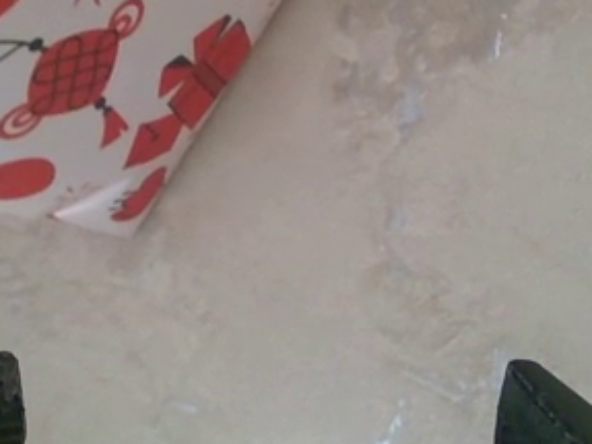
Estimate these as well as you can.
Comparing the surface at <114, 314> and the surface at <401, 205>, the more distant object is the surface at <114, 314>.
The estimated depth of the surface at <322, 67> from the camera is 35.4 centimeters.
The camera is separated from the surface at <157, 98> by 31.6 centimeters.
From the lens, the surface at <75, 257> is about 42.7 centimeters away.
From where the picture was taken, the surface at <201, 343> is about 37.6 centimeters away.
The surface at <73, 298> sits 42.5 centimeters from the camera.
